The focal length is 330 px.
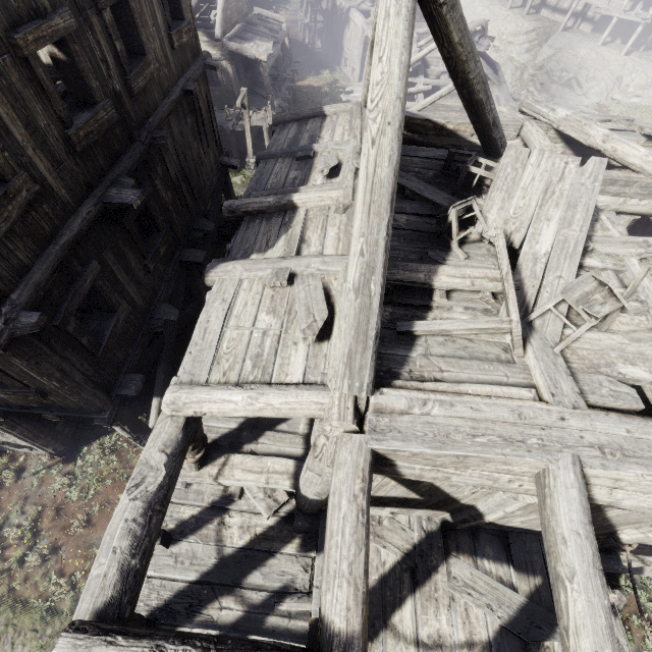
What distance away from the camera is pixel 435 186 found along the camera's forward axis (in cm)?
622

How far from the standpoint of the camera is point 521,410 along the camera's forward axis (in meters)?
3.65

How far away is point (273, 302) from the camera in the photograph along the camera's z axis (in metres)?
4.92

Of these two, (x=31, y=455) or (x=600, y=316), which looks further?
(x=31, y=455)

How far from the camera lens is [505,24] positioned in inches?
1369

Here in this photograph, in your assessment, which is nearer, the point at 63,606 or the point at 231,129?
the point at 63,606

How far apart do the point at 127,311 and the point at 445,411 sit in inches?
248

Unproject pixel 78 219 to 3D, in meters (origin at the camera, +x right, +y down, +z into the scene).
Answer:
(-3.92, -1.69, 5.18)

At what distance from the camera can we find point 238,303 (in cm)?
502

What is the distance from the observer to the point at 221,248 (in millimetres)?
14219

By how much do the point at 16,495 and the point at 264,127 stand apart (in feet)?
65.7

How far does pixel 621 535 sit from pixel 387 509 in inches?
137

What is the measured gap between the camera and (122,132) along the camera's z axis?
6.23 metres

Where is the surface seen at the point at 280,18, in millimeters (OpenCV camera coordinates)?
(-3550, -24055, 25531)

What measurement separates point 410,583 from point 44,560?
7.84 metres

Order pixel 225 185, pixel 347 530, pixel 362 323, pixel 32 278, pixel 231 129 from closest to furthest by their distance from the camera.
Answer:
pixel 347 530, pixel 362 323, pixel 32 278, pixel 225 185, pixel 231 129

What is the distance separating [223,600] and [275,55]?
1063 inches

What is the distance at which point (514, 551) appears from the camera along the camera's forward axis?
536cm

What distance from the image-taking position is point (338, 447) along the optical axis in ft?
11.4

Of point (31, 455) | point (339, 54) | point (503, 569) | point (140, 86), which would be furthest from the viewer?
point (339, 54)

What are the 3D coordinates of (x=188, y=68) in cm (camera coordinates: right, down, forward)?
(-358, -671, 851)

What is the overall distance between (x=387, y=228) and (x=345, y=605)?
3.60m

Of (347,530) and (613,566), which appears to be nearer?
(347,530)
